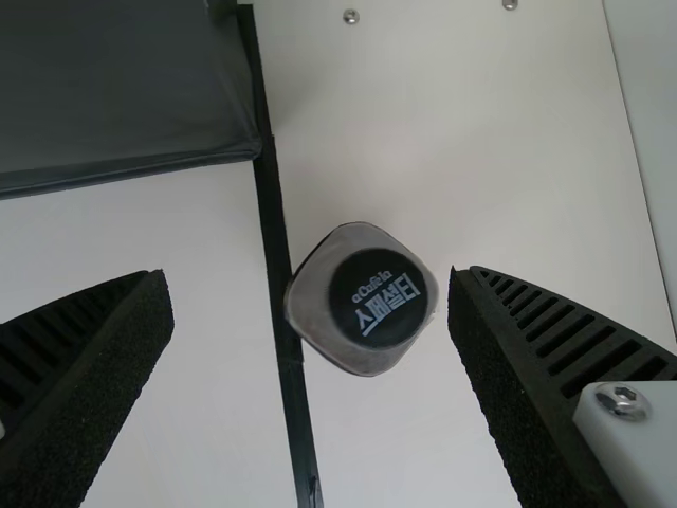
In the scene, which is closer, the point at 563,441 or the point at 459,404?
the point at 563,441

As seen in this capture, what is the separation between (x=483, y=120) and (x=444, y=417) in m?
0.242

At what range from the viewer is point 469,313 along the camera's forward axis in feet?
0.331

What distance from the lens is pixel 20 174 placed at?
0.282 metres

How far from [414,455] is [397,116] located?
26.6cm

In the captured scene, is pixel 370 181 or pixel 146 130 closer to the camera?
pixel 146 130

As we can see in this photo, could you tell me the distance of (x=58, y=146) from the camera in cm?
24.8

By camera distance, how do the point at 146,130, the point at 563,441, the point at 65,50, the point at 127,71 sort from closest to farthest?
the point at 563,441 < the point at 65,50 < the point at 127,71 < the point at 146,130

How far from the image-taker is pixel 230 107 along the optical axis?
251mm

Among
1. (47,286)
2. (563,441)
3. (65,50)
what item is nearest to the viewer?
(563,441)

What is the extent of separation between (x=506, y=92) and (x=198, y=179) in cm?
26.5

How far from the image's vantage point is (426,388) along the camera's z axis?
12.53 inches

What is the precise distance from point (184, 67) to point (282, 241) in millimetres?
152

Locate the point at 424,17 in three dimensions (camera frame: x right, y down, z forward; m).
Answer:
(0.073, -0.202, 0.352)

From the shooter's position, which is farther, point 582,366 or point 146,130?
point 146,130

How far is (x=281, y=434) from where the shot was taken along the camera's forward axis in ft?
1.008

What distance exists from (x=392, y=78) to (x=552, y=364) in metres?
0.315

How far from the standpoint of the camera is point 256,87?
1.098 feet

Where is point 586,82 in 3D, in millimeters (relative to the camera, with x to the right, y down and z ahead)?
(214, -149, 356)

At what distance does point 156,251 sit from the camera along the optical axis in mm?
315

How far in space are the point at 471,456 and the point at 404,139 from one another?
0.833 ft

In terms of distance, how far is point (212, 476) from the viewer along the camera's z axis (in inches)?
11.84

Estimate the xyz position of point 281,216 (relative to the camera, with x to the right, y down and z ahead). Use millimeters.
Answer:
(-45, -29, 325)
